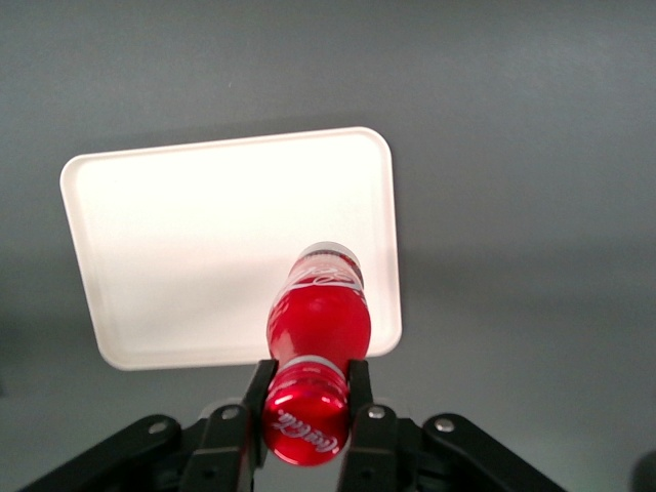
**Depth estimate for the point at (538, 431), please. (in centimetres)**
51.2

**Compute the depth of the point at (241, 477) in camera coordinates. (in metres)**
0.103

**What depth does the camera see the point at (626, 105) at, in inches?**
16.8

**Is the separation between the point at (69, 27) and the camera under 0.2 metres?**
No.

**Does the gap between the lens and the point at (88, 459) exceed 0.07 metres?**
Yes.

